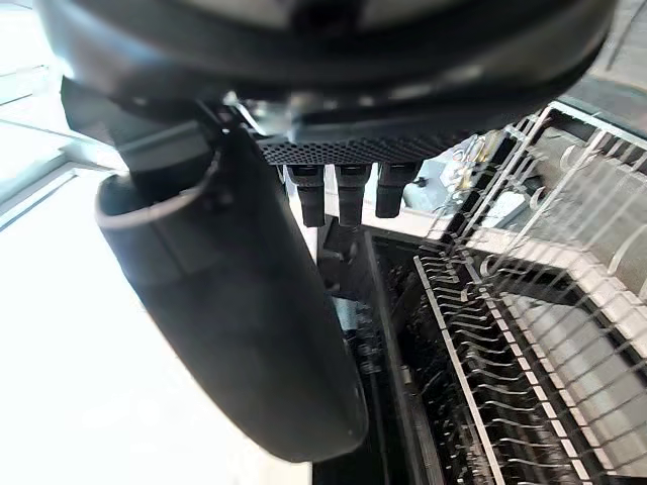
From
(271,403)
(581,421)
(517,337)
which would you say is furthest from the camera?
(517,337)

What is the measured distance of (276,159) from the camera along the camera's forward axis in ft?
0.282

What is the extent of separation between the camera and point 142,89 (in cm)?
4.6

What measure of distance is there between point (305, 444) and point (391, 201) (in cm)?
11.4

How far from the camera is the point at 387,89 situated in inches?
1.86

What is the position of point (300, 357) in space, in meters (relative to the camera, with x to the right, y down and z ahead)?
(-0.006, 0.023, 0.064)

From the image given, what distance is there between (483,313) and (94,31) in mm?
555

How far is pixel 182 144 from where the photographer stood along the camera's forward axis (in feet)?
0.166

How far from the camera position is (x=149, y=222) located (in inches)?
1.82

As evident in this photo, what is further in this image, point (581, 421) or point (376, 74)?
point (581, 421)

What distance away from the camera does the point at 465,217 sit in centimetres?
55.2

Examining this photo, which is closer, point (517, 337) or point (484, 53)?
point (484, 53)

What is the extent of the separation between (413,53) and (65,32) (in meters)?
0.049

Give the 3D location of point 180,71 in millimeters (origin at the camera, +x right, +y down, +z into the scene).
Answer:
(-21, -25, 43)

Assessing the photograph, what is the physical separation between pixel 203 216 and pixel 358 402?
6.4 cm

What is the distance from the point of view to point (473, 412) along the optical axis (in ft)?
1.186

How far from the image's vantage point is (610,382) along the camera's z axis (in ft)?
1.432

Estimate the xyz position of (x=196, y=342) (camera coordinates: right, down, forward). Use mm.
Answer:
(-24, 17, 56)

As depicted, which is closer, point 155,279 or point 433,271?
point 155,279

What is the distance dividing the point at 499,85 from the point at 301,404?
0.072 metres

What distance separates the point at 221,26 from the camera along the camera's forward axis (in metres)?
0.040

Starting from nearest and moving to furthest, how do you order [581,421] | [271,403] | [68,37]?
[68,37] < [271,403] < [581,421]
